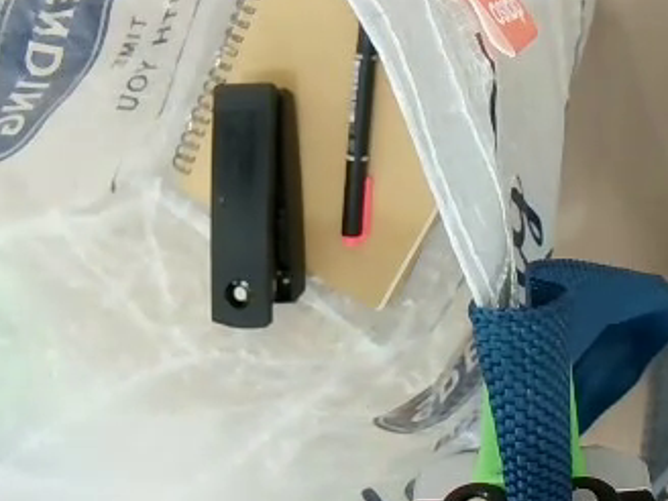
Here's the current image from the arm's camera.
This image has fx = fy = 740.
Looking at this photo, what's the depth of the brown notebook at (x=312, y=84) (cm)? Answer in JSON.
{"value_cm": 38}

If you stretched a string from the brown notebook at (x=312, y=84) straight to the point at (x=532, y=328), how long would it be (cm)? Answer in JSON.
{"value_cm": 30}

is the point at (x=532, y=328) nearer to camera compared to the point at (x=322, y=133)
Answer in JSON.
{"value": true}

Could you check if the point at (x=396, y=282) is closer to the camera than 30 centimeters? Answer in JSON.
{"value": false}

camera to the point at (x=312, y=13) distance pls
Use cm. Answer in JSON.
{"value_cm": 37}

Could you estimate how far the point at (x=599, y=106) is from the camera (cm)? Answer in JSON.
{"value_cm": 34}

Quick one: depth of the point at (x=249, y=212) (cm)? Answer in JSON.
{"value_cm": 36}

